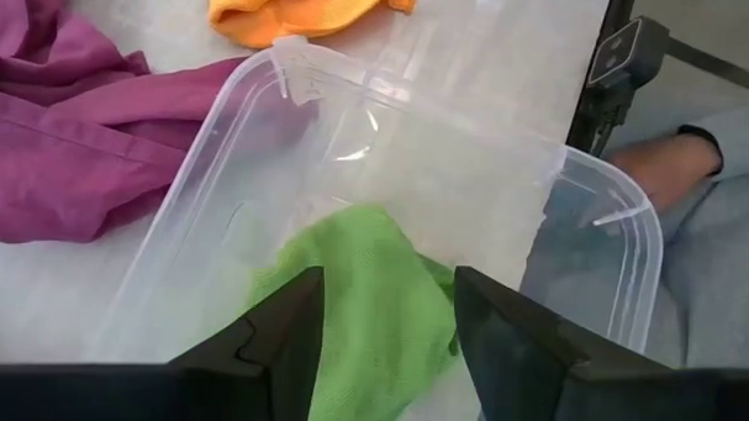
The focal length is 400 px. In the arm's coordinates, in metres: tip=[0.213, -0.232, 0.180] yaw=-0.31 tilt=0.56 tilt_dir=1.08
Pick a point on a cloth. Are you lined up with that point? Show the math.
Cloth: at (253, 16)
Going straight down, the gripper lands at: (341, 295)
Offset right in the image ≈ -0.074 m
Offset up in the image ≈ 0.215 m
Image right, in the arm's axes = (cos(yaw), sin(yaw)) = (cos(-0.31), sin(-0.31)) = (0.952, -0.305)
Image up, in the arm's axes = (-sin(yaw), cos(yaw)) = (0.305, 0.952)
Move = offset right × image right + offset up × image up = -0.074 × (0.952, -0.305) + 0.215 × (0.305, 0.952) = (-0.005, 0.227) m
Goal = tip + move = (0.213, -0.232) + (-0.005, 0.227) = (0.208, -0.005) m
Length of the move = √((-0.005)² + 0.227²) = 0.227 m
Lined up (within 0.02 m)? 0.227 ≥ 0.02, so no
